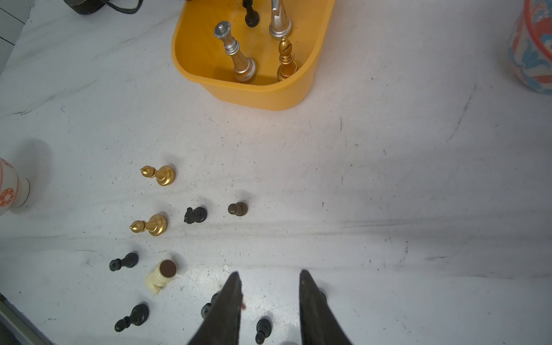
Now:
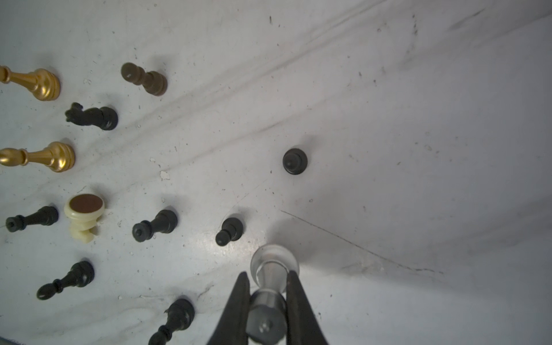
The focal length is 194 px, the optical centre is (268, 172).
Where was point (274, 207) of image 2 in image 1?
[296, 323]
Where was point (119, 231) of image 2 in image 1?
[179, 293]
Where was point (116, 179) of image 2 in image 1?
[191, 256]
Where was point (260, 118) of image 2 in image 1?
[301, 260]
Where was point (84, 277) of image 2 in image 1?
[143, 318]
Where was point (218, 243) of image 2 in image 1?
[257, 342]
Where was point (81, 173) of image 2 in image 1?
[167, 240]
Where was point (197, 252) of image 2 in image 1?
hidden
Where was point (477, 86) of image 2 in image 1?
[438, 300]
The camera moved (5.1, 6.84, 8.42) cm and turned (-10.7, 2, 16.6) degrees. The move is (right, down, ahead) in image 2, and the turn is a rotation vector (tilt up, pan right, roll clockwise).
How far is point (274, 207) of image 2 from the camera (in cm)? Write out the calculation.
In image 1: (296, 323)
Lens distortion: small, but non-square pixels can throw off triangulation
Estimated depth: about 13.3 cm
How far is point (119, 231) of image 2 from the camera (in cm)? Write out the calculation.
In image 1: (179, 293)
Lens distortion: small, but non-square pixels can throw off triangulation
Estimated depth: about 16.6 cm
